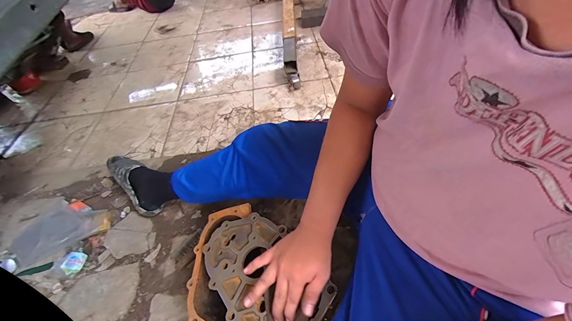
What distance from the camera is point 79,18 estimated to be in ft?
6.809

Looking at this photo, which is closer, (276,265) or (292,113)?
(276,265)

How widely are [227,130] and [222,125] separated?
5.0cm

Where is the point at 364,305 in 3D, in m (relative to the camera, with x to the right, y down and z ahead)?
(0.116, 0.215, 0.382)

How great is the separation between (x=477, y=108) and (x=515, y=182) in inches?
2.53

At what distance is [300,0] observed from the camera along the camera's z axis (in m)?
2.096

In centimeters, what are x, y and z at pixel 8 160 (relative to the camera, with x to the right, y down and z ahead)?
(-118.8, -0.1, 110.4)

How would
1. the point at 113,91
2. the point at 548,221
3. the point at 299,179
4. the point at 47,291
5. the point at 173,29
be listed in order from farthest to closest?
the point at 173,29
the point at 113,91
the point at 47,291
the point at 299,179
the point at 548,221

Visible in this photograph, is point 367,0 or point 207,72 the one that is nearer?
point 367,0

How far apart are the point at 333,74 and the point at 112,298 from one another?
1.309m

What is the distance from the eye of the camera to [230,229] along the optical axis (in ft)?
1.876

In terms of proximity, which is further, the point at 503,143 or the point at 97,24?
the point at 97,24

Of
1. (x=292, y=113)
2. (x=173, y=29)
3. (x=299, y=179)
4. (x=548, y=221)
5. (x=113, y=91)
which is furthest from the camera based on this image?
(x=173, y=29)

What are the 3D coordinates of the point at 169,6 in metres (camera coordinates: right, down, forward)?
(-1.014, -1.342, 2.243)

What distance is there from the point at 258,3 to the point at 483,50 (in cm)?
238.9

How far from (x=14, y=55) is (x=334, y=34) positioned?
935 millimetres

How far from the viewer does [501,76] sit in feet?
0.532

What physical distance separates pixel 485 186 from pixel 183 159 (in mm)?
1048

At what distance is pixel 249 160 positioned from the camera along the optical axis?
71.1cm

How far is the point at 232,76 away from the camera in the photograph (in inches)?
58.09

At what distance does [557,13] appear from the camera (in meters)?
0.145

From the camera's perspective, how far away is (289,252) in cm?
45.1

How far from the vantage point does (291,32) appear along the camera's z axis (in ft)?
4.530
